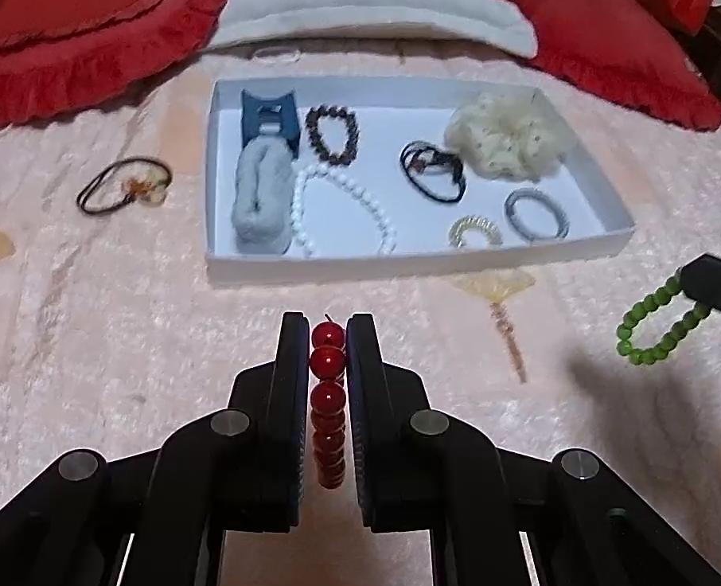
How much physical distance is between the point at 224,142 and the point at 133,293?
0.167 meters

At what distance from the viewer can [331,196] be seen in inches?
14.67

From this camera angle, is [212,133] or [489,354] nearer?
[489,354]

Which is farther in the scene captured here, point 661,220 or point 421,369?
point 661,220

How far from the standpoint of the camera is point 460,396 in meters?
0.293

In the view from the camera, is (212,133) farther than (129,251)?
Yes

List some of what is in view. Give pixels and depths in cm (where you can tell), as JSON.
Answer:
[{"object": "bed", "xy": [92, 330], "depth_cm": 27.6}, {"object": "orange charm", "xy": [138, 188], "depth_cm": 34.0}, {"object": "red bead bracelet", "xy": [329, 409]}]

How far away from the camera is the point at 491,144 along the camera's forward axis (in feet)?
1.315

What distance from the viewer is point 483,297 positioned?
0.340m

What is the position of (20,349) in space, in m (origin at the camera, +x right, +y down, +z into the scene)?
(-0.213, 0.045, 0.257)

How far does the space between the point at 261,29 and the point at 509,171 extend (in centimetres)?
29.5

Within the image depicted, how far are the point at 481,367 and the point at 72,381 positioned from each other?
0.253 meters

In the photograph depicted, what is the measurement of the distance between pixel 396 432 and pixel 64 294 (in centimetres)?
28.7

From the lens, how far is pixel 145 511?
58mm

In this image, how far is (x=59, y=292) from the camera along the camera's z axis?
0.285 m

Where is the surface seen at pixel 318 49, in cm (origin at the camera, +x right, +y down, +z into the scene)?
(-4.5, -27.5, 50.8)

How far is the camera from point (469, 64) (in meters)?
0.531

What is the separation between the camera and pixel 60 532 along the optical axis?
0.052m
